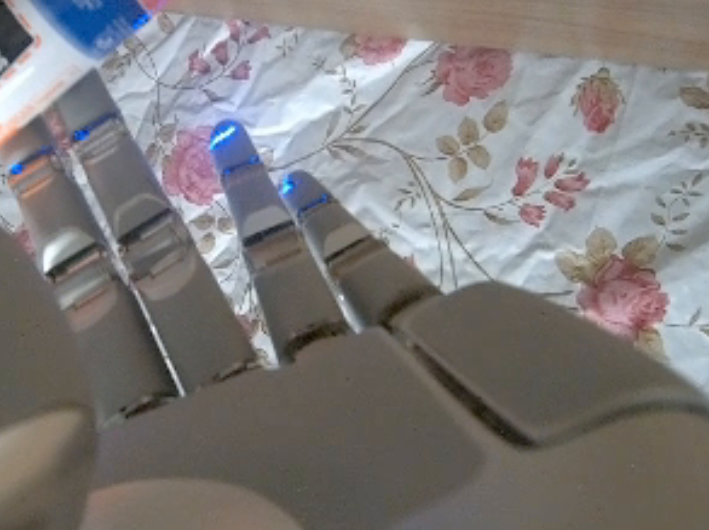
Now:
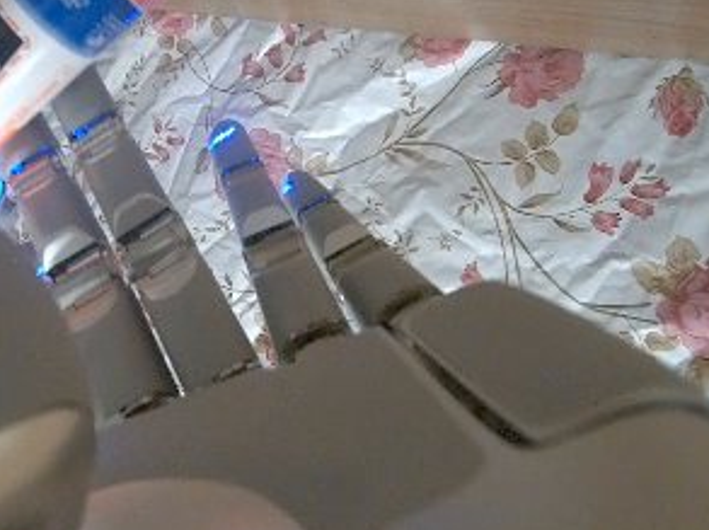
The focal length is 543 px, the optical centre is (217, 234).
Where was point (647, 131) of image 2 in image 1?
[569, 128]
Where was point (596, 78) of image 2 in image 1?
[523, 77]
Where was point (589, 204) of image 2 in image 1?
[517, 197]
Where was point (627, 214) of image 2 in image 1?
[551, 206]
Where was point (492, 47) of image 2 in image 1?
[428, 46]
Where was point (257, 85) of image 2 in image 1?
[204, 82]
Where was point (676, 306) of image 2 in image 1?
[595, 293]
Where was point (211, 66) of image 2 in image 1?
[158, 62]
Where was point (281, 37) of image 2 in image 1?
[227, 34]
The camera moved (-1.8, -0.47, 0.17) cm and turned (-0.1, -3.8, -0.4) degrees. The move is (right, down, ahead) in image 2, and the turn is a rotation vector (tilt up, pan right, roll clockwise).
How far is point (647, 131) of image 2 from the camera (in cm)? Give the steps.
Match in image 1: (569, 128)
Lens distortion: small, but non-square pixels can throw off triangulation
Depth by eye: about 42.2 cm
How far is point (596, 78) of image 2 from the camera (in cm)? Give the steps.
Match in image 1: (523, 77)
Lens distortion: small, but non-square pixels can throw off triangulation
Depth by eye: about 44.0 cm
